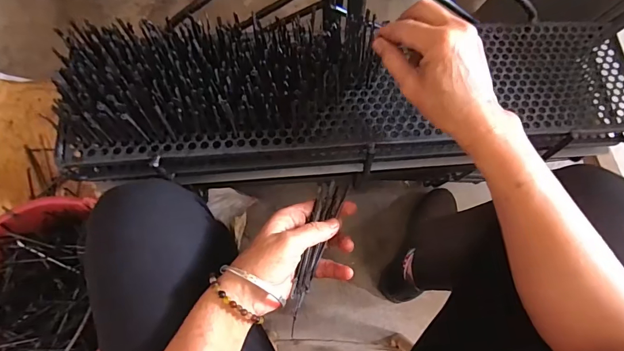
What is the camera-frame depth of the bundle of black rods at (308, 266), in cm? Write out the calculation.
Edge pixels: (349, 182), (291, 337)
Actual size across the line of sight ≈ 15.9 cm
Size in the image = √((349 − 291)² + (337 − 182)²) = 165 px
Focal length ≈ 380 px
Depth = focal length × actual size ÷ size in the image = 380 × 15.9 ÷ 165 = 36.6 cm
